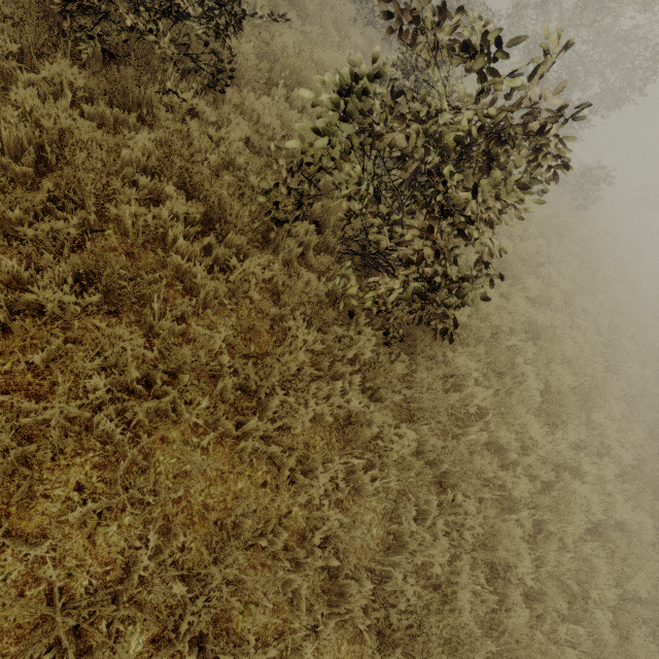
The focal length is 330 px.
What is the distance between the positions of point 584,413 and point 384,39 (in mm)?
12569

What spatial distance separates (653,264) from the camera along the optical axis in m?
26.8

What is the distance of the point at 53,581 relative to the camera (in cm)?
211

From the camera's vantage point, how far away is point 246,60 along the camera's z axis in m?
6.30

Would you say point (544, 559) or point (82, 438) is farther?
point (544, 559)

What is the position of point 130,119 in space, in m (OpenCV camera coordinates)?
(-2.49, -2.62, 4.11)

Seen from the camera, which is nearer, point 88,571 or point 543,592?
point 88,571

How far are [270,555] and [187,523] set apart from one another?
824mm

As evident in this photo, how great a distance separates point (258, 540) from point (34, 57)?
5.83 metres

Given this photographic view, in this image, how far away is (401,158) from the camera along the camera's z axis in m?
3.69

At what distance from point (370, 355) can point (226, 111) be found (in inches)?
170

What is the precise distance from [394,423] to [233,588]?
2375 millimetres

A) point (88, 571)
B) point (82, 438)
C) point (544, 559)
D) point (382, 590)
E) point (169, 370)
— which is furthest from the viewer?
point (544, 559)

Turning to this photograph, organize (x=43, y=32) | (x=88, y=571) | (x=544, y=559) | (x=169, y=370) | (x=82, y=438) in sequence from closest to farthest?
(x=88, y=571), (x=82, y=438), (x=169, y=370), (x=43, y=32), (x=544, y=559)

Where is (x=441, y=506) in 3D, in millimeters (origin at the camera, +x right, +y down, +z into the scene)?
(1493, 2359, 4402)

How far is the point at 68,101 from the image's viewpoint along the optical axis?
358 centimetres

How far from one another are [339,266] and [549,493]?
5187mm

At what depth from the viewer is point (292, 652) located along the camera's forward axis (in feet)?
9.00

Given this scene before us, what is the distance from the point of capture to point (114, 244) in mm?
3535

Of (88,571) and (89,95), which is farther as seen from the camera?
(89,95)

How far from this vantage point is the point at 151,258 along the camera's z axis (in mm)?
3695

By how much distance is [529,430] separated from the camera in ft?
17.9

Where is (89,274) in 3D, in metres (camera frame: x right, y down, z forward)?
(-2.38, -0.54, 3.26)
